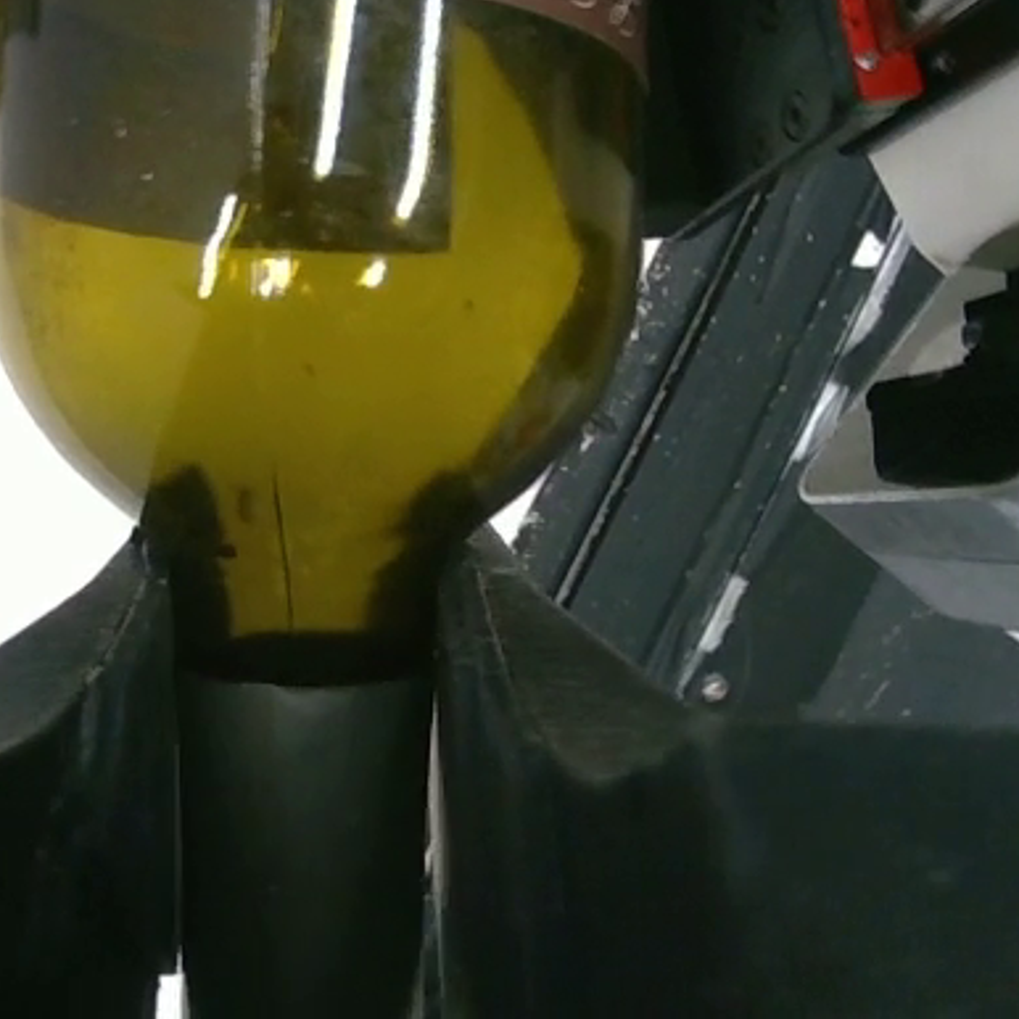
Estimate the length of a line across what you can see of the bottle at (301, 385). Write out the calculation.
True span ≈ 6.7 cm
Opposite edges: (14, 385), (603, 385)
Span in the image = 603 - 14 = 589 px
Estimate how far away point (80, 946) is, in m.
0.072
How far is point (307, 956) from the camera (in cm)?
11.2
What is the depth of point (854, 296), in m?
0.456
